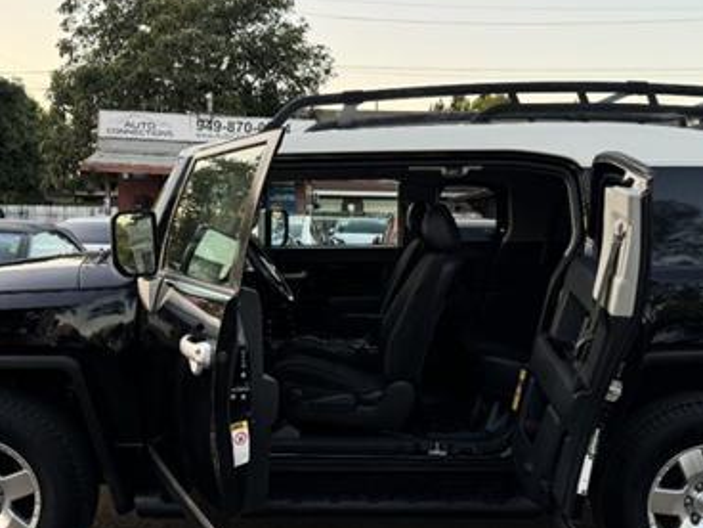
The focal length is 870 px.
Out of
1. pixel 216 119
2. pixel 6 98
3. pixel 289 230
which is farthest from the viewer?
pixel 6 98

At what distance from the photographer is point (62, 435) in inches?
136

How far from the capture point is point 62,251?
8.28 metres

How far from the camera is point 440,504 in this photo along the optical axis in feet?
11.6

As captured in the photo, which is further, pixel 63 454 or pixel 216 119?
pixel 216 119

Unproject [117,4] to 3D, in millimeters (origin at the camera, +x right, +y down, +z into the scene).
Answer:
(-10135, -11214, 37968)

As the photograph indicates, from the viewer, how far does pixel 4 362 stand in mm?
3460

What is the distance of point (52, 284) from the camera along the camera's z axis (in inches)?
144

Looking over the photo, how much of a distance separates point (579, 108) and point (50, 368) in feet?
8.33

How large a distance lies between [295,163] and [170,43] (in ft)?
108

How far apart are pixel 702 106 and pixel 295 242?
258 centimetres

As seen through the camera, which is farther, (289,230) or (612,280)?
(289,230)

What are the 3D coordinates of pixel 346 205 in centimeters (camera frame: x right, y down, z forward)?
(-3, -33, 500)

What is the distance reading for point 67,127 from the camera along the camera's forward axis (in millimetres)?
37273

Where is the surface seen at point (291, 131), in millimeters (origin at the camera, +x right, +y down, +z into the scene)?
(-259, -572, 3757)

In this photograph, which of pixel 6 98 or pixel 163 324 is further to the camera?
pixel 6 98

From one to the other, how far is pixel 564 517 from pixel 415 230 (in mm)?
2019

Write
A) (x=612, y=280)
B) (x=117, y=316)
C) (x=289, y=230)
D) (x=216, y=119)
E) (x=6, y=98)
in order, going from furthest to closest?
1. (x=6, y=98)
2. (x=216, y=119)
3. (x=289, y=230)
4. (x=117, y=316)
5. (x=612, y=280)

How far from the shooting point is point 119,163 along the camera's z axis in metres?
28.1

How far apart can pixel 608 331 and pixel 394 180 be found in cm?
187

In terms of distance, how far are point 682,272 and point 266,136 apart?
1721mm

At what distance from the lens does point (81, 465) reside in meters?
3.46

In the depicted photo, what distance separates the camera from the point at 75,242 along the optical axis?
322 inches
